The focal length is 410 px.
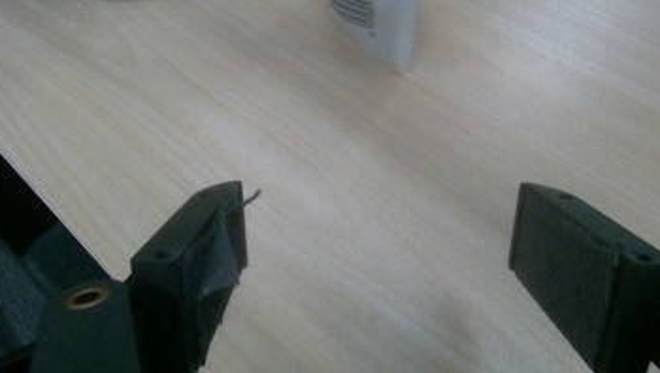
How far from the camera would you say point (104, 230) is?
14.0 cm

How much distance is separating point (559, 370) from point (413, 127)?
93 millimetres

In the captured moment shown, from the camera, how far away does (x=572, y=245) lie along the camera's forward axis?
7.3 cm

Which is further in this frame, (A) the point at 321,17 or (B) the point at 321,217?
(A) the point at 321,17

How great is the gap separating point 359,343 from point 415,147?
0.074 meters

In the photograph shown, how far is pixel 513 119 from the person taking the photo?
0.162 m

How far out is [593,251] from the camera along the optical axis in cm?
6.8

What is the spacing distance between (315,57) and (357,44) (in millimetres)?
21

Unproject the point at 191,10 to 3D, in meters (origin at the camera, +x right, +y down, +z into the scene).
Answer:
(-0.069, -0.088, 0.203)

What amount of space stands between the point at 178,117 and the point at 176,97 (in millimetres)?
12

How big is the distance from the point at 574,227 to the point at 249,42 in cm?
16.0

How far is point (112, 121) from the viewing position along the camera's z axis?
0.166 metres

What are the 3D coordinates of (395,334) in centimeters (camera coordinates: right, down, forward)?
(1.9, 4.3, 11.8)

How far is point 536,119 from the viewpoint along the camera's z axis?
6.36 inches

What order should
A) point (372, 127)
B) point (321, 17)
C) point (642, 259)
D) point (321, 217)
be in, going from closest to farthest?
point (642, 259) < point (321, 217) < point (372, 127) < point (321, 17)

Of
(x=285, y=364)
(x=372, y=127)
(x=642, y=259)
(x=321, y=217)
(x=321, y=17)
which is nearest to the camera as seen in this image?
(x=642, y=259)

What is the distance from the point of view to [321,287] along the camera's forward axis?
0.416 feet

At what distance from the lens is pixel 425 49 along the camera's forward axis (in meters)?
0.184

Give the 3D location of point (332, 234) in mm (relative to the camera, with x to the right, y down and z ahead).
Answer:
(1, 16, 136)

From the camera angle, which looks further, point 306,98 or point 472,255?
point 306,98

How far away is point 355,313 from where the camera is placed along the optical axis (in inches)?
4.80

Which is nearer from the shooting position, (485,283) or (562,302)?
(562,302)

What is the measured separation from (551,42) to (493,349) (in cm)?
14.6
